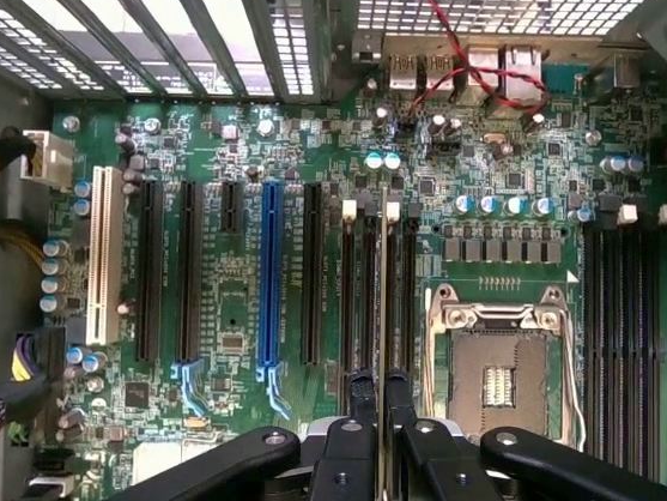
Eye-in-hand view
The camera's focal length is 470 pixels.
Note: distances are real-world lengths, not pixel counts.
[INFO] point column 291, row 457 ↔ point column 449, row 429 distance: 1.6 inches
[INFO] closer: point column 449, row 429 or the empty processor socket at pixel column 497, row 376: point column 449, row 429
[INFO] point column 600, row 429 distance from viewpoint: 9.2 inches
